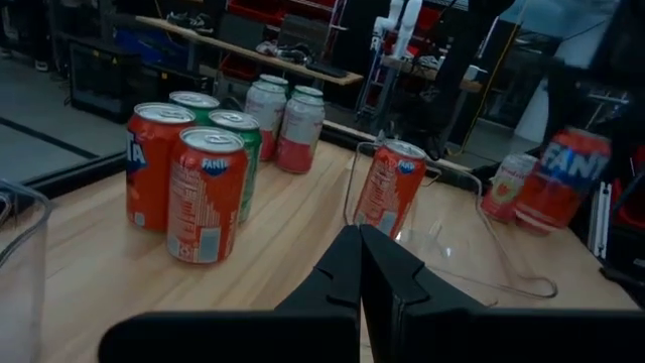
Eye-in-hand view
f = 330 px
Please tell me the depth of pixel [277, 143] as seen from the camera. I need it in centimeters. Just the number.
55.8
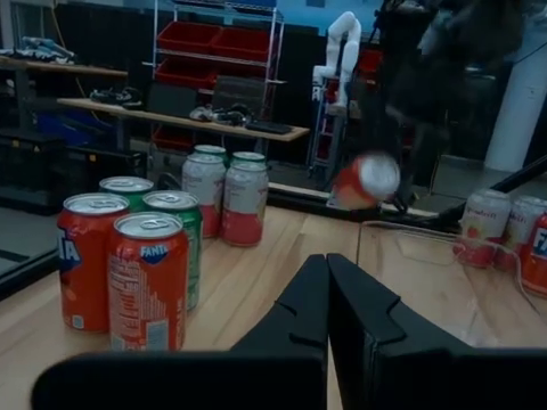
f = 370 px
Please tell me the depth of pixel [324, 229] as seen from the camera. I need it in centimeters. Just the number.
68.9
